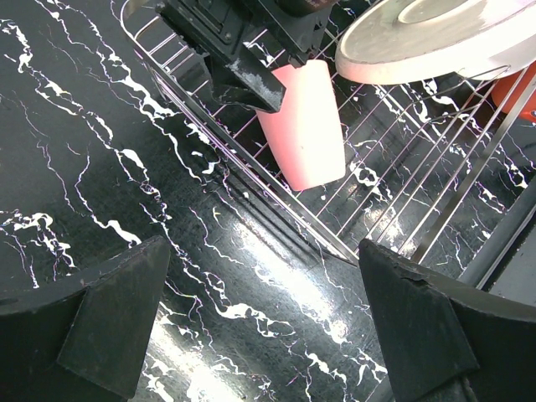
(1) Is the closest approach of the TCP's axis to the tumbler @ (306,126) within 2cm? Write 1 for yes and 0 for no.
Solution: 0
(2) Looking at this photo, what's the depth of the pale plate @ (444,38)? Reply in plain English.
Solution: The z-distance from the camera to the pale plate @ (444,38) is 23.1cm.
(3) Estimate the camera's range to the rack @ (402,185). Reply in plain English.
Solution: The camera sees the rack @ (402,185) at a depth of 40.9cm.
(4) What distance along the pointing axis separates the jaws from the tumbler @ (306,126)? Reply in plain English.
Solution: Depth-wise, along the approach, the tumbler @ (306,126) lies in front of the fingers by 14.8cm.
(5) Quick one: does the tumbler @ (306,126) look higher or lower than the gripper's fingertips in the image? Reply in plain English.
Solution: In the image, the tumbler @ (306,126) appears higher than the gripper's fingertips.
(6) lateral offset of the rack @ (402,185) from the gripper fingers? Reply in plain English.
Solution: To line the gripper up with the rack @ (402,185), it needs to move 16.8cm right.
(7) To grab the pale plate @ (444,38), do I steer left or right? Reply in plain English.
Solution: Relative to my fingers, the pale plate @ (444,38) is on my right.
